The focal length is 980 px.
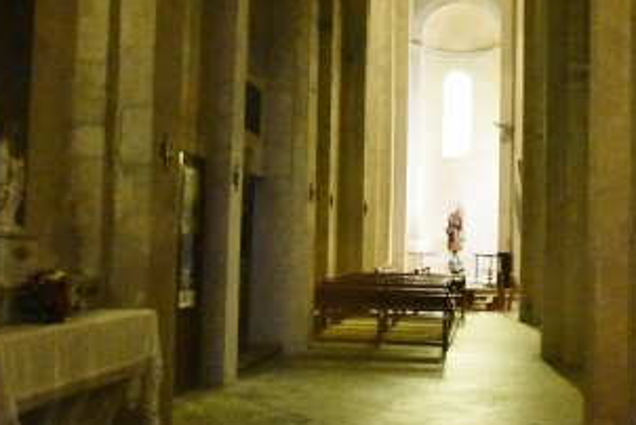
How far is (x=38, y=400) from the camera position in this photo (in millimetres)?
5626

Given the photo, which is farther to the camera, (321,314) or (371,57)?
(371,57)

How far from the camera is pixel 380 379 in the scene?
11544 millimetres

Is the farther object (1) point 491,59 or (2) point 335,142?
(1) point 491,59

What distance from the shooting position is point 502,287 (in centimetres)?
2288

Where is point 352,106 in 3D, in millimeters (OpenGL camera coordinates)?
(719, 2192, -20036)

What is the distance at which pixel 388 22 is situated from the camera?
25444mm

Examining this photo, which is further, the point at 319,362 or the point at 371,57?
the point at 371,57

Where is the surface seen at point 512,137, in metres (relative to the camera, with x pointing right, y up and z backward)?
(5.07, 1.94, -25.06)

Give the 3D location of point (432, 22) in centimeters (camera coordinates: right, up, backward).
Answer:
(396, 658, -3321)

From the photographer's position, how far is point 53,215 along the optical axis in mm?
7494

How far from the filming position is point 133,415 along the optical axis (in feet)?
24.2

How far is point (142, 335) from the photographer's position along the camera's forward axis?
23.2 feet

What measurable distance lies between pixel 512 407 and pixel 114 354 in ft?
15.2

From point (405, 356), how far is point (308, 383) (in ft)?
8.17

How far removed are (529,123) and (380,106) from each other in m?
7.28

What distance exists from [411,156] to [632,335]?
25.9 metres

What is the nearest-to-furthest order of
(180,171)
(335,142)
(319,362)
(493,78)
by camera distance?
1. (180,171)
2. (319,362)
3. (335,142)
4. (493,78)

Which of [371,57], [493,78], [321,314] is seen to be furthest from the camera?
[493,78]

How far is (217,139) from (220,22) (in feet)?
4.36

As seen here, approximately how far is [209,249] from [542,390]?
4031 millimetres

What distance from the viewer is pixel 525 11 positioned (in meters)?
18.7

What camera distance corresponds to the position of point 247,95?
13.2 meters
